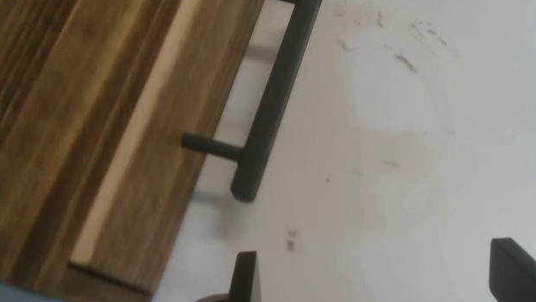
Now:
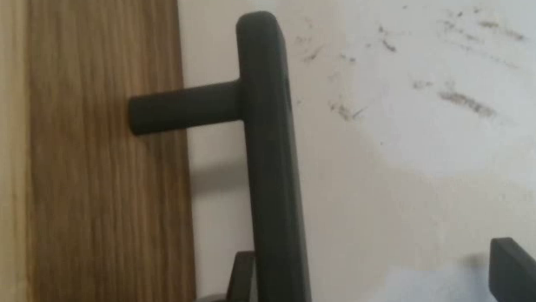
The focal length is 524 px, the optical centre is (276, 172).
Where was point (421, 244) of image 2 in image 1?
[354, 118]
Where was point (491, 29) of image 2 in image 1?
[432, 34]
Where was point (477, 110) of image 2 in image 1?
[409, 68]
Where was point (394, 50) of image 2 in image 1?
[382, 27]
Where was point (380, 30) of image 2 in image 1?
[379, 15]
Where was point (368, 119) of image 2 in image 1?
[354, 54]
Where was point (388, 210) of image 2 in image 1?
[345, 98]
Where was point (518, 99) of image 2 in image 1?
[430, 70]
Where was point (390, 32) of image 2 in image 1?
[383, 17]
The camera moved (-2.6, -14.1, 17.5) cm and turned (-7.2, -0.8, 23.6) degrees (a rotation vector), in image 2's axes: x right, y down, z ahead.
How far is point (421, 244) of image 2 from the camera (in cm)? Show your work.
Same point in image 1: (354, 118)
Lens distortion: small
Corrected for the turn = (354, 118) rotated by (7.2, 0.8, -23.6) degrees = (321, 23)
Disparity in y = 23 - 244 = -221 px
Pixels from centre = 23 - 172 = -149 px
Depth = (focal length * move down - pixels from centre * move ahead) / disparity = (524 * (-14.1) - (-149) * 17.5) / (-221) = (-7388.4 - (-2607.5)) / (-221) = -4780.9 / (-221) = 21.6 cm
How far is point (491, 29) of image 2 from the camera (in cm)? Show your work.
Same point in image 1: (432, 34)
Lens distortion: small
Corrected for the turn = (432, 34) rotated by (7.2, 0.8, -23.6) degrees = (362, -94)
Disparity in x = 362 - 491 = -129 px
Pixels from centre = 362 - 276 = 86 px
Depth = (focal length * move right - pixels from centre * move ahead) / disparity = (524 * (-2.6) - 86 * 17.5) / (-129) = (-1362.4 - 1505) / (-129) = -2867.4 / (-129) = 22.2 cm
